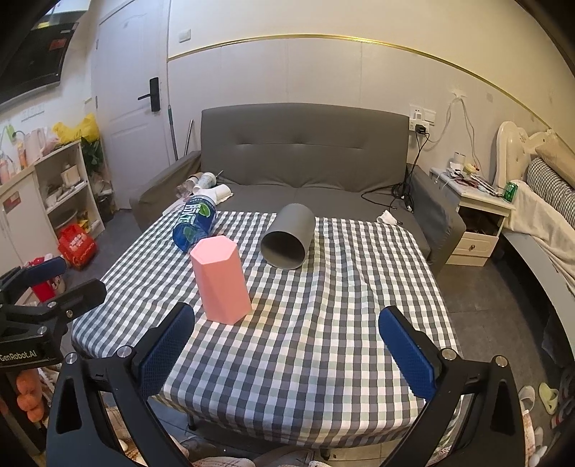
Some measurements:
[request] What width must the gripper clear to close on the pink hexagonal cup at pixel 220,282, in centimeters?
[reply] roughly 5 cm
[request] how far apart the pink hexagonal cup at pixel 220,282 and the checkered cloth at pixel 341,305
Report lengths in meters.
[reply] roughly 0.16 m
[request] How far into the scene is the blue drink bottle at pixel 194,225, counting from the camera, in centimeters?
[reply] roughly 34 cm
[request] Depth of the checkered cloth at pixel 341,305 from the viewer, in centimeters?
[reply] roughly 28 cm
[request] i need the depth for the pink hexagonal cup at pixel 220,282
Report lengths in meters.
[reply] roughly 0.23 m
